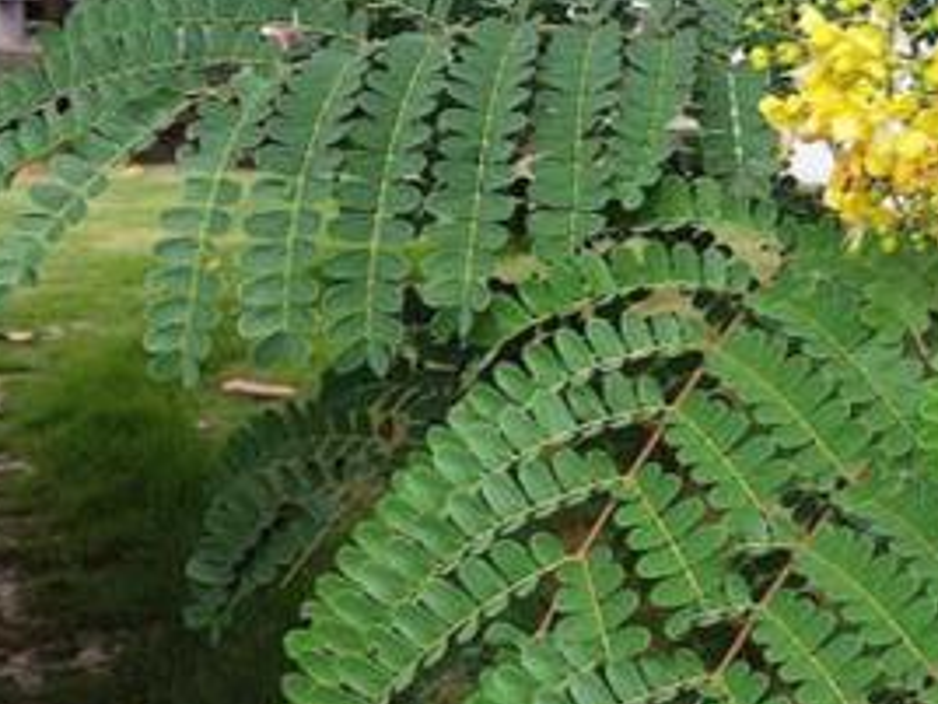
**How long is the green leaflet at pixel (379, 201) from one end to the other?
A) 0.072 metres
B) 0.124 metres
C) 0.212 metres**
B

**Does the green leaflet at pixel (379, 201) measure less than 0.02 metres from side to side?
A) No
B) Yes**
A

